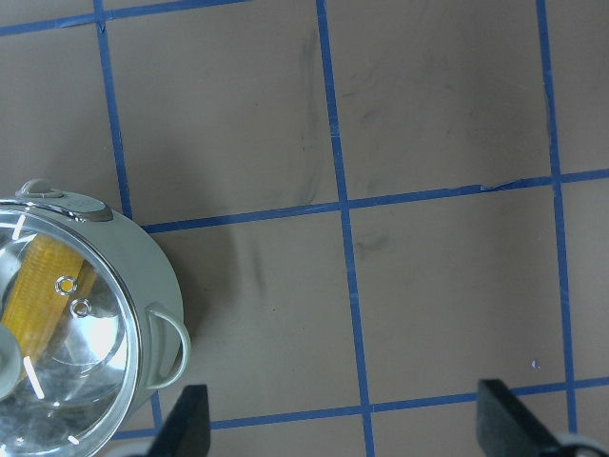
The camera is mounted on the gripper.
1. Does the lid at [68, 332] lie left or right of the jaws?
left
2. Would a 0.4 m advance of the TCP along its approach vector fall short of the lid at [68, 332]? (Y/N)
N
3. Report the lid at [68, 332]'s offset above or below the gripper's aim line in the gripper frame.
down 0.073 m
